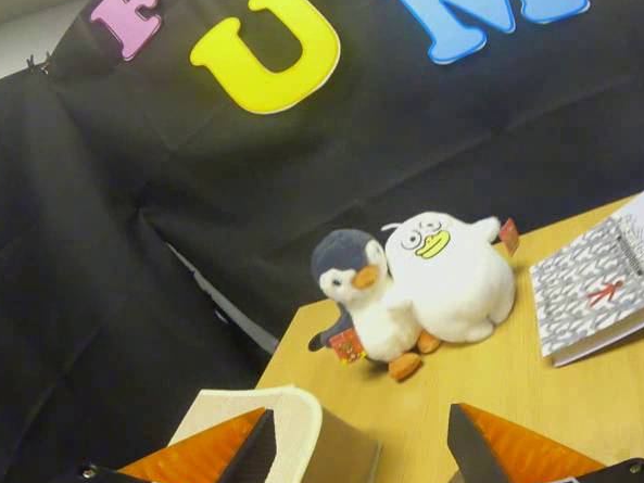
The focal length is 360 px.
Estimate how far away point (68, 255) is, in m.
0.767
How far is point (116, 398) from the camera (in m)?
0.759
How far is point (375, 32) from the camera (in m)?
0.499
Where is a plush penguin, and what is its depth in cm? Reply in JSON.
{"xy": [455, 282], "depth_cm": 40.2}
